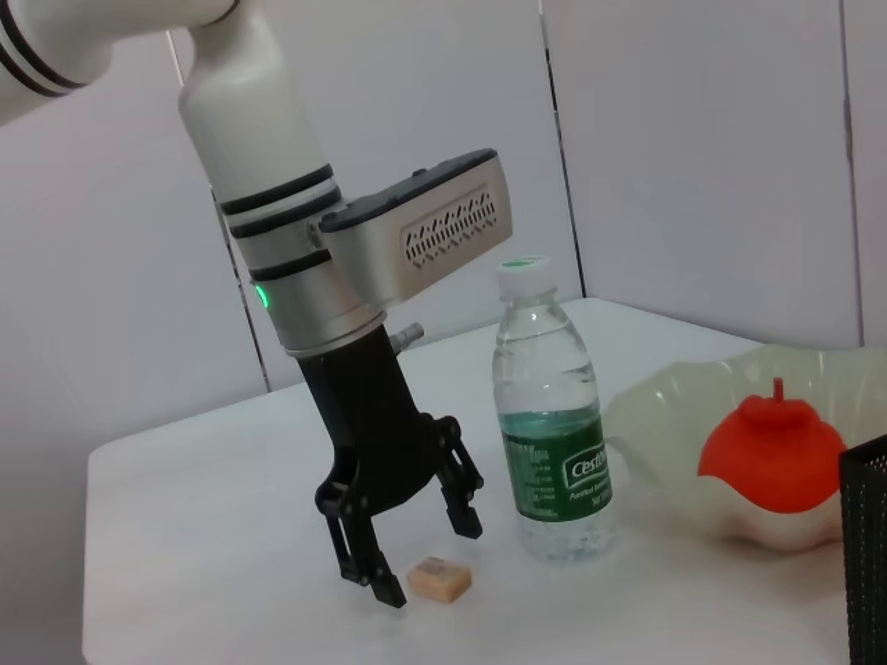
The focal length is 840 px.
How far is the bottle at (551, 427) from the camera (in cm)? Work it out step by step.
Actual size: about 17.8 cm
Edge pixels: (523, 257), (573, 558)
Size in the image = sqrt((573 - 523)^2 + (558 - 257)^2) = 305 px
Depth = focal length * actual size / size in the image = 840 * 17.8 / 305 = 49.0 cm
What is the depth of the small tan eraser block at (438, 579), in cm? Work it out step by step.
Actual size: about 3.3 cm
Edge pixels: (412, 571), (466, 588)
Size in the image = sqrt((466 - 412)^2 + (588 - 571)^2) = 57 px
Depth = focal length * actual size / size in the image = 840 * 3.3 / 57 = 48.6 cm
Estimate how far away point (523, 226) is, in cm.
100.8
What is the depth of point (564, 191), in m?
1.016
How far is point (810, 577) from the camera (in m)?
0.442
